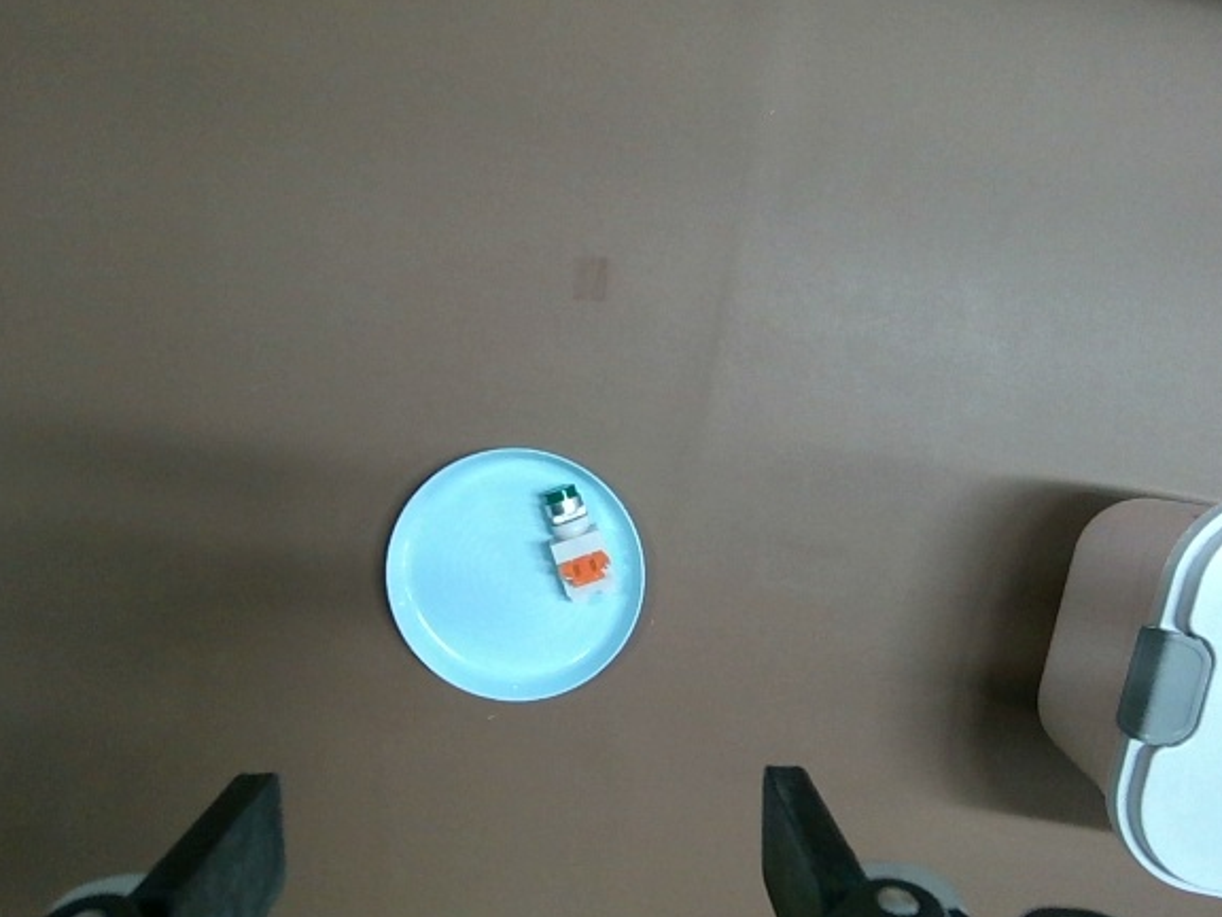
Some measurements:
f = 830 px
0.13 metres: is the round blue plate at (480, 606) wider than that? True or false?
True

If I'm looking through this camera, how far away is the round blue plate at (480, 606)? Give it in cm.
Approx. 60.0 centimetres

